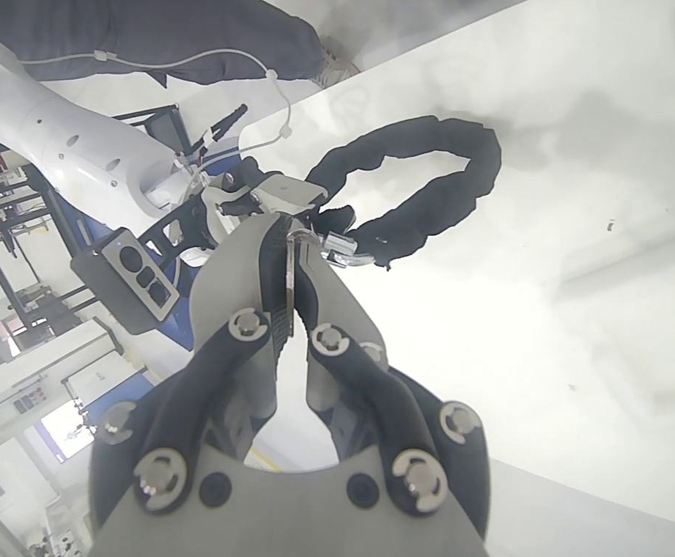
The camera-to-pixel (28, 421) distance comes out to 4.746 m.
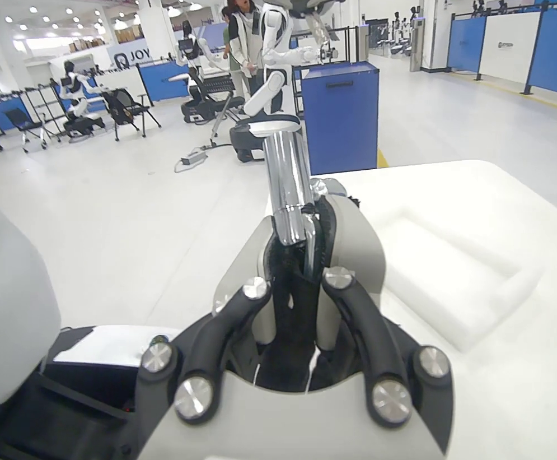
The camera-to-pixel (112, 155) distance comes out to 3.824 m.
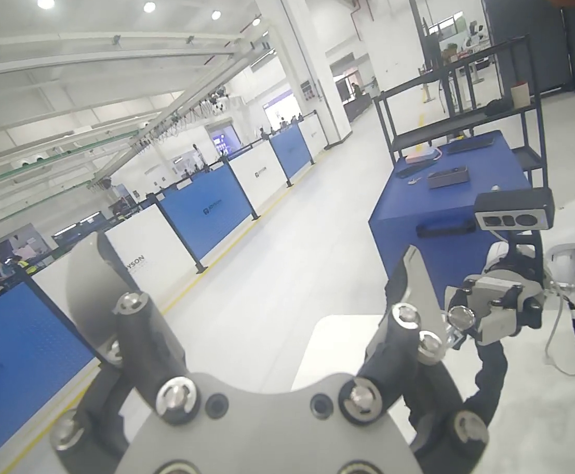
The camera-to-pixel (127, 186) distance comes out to 5.084 m.
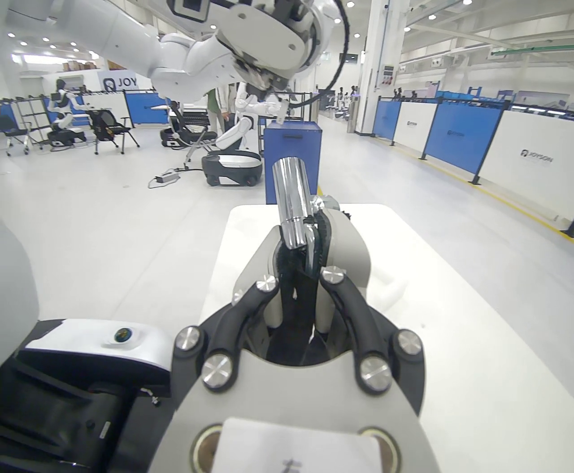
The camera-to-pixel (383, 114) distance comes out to 5.376 m.
